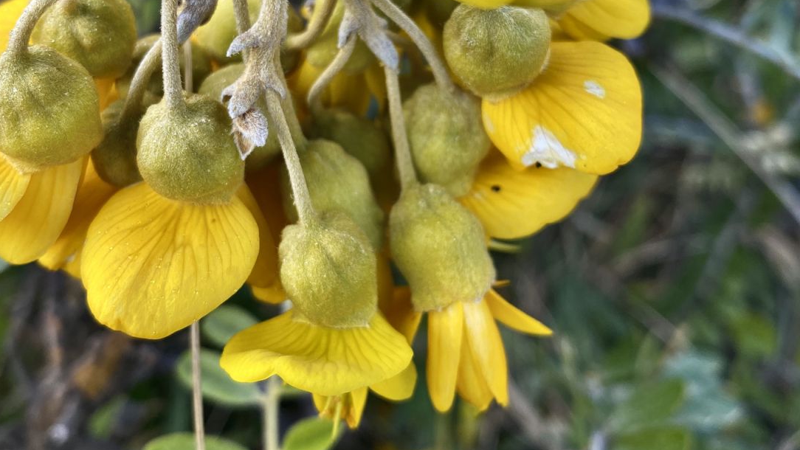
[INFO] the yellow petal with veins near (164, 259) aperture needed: 0.014 meters
